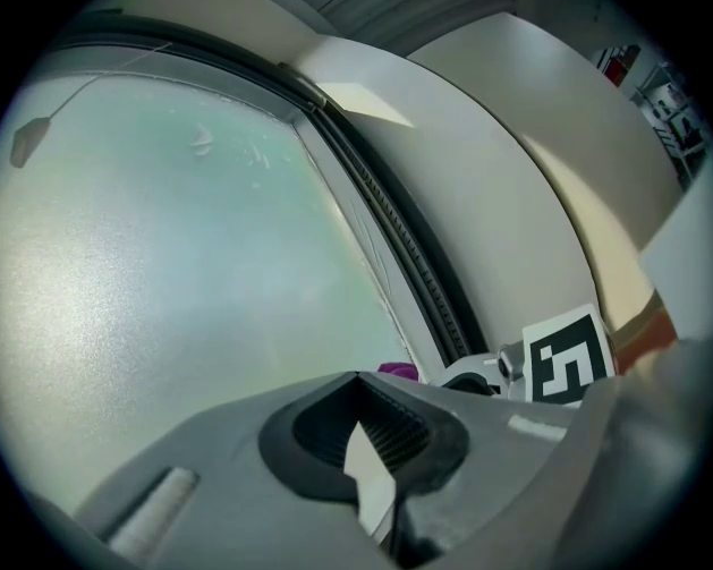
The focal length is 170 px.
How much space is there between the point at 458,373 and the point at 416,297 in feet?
0.43

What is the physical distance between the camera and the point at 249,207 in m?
0.17

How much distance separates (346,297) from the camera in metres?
0.23

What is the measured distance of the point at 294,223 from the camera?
0.21 meters

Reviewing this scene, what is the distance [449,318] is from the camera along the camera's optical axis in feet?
0.82

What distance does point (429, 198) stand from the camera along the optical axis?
0.31 metres

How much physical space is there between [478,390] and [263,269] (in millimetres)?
252

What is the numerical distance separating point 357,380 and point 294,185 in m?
0.29

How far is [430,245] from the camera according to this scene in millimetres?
293

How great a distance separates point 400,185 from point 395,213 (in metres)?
0.10

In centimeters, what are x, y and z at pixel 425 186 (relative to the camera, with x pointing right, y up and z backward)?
(14.1, 20.2, -30.8)

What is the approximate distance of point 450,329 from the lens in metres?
0.25

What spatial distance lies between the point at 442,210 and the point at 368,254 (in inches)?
6.78

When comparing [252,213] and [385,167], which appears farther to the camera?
[385,167]

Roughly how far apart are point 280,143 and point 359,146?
17.1 cm

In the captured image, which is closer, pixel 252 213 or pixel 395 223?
pixel 252 213

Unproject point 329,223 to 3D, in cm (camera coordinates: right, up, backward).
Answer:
(-4.5, 10.1, -27.2)

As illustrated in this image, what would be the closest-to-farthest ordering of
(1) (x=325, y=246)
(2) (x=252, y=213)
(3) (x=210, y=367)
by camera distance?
(3) (x=210, y=367) < (2) (x=252, y=213) < (1) (x=325, y=246)

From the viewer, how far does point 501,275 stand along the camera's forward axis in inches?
10.10

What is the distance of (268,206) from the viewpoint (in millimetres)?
188

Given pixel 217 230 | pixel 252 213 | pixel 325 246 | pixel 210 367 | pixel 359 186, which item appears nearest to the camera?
pixel 210 367

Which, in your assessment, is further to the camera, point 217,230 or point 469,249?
point 469,249

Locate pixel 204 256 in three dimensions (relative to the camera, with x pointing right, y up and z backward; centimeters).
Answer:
(-12.5, 2.4, -11.3)
